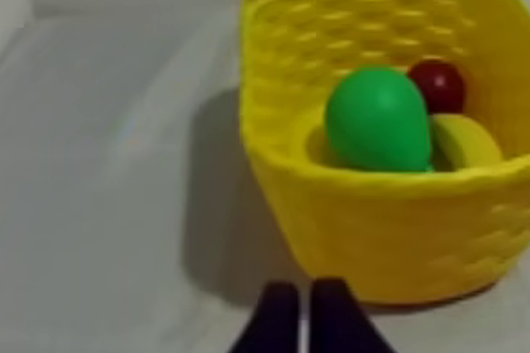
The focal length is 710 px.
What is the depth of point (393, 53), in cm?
53.1
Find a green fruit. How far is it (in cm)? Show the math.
Position in the image: (379, 130)
Edge pixels: (326, 119), (426, 119)
Span in the image = 426 - 326 = 100 px
Actual span ≈ 6.4 cm
Distance = focal length × actual span / span in the image = 710 × 6.4 / 100 = 45.4 cm
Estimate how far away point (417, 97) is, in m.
0.449
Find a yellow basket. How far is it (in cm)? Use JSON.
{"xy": [421, 233], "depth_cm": 33.7}
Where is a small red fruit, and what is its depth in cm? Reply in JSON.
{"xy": [434, 74], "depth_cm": 50.1}
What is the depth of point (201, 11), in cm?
69.9
